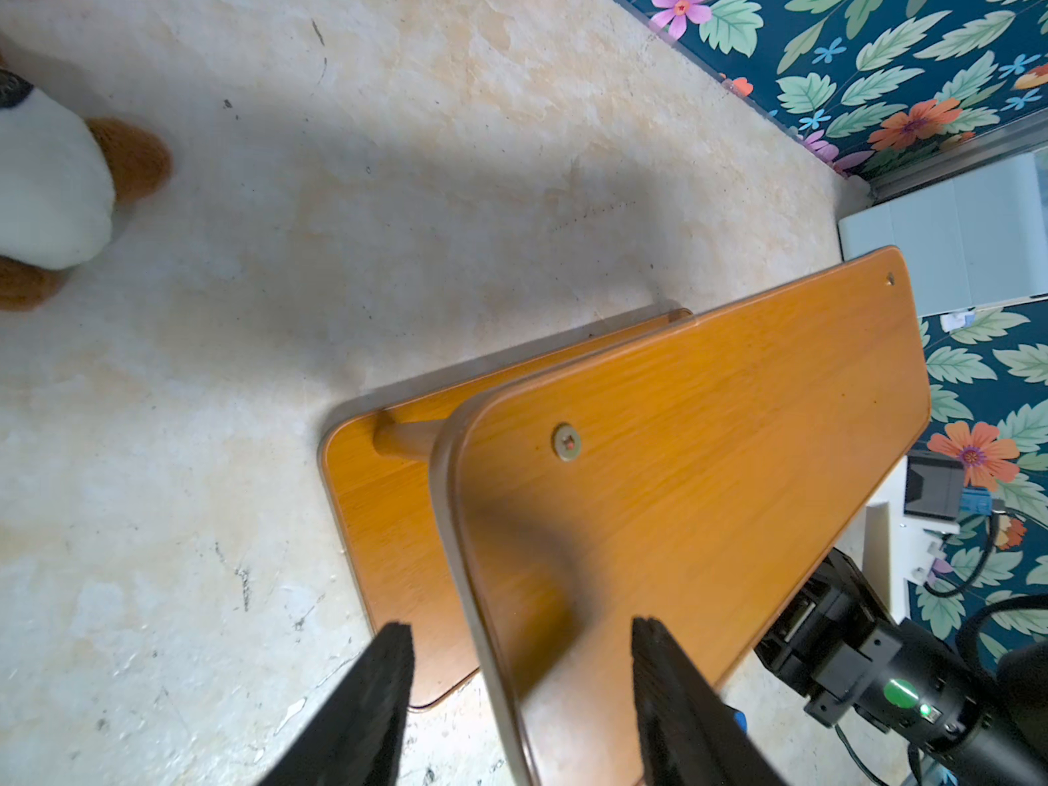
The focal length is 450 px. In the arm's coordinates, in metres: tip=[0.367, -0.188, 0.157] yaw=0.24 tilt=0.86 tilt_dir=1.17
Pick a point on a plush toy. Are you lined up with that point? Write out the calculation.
Plush toy: at (25, 175)
Where the gripper would land if it went straight down: (530, 641)
Error right in the image ≈ -0.115 m
Error up in the image ≈ 0.118 m
Image right, in the arm's axes = (cos(yaw), sin(yaw)) = (cos(0.24), sin(0.24)) = (0.971, 0.238)
Image up, in the arm's axes = (-sin(yaw), cos(yaw)) = (-0.238, 0.971)
Move = error right · image right + error up · image up = -0.115 · (0.971, 0.238) + 0.118 · (-0.238, 0.971) = (-0.140, 0.087) m
New position = tip + move = (0.367, -0.188) + (-0.140, 0.087) = (0.227, -0.101) m
Distance to move = √((-0.140)² + 0.087²) = 0.165 m
Lined up (within 0.02 m)? 0.165 ≥ 0.02, so no
